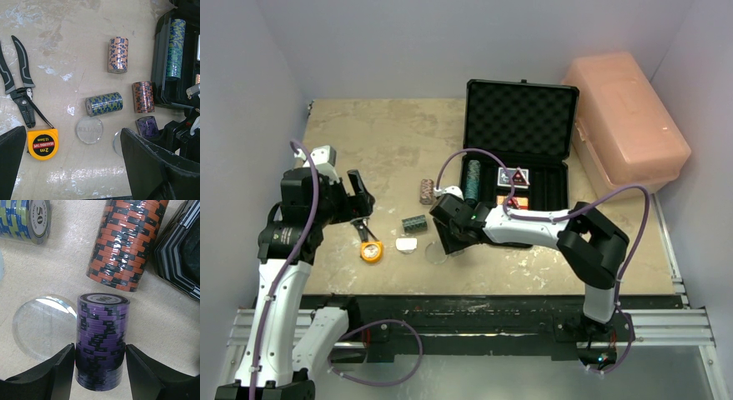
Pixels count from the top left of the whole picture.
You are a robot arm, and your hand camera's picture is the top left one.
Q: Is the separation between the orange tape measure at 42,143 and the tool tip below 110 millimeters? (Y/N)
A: N
